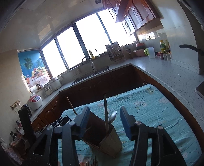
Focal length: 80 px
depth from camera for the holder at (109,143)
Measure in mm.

The depth is 168 millimetres.

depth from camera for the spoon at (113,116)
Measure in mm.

The depth is 164 millimetres.

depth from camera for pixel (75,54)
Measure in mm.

The depth is 1815 millimetres.

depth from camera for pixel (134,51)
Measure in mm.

The depth is 1342 millimetres.

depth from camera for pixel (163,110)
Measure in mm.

The depth is 278 millimetres.

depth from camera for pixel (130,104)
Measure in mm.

The depth is 425 millimetres.

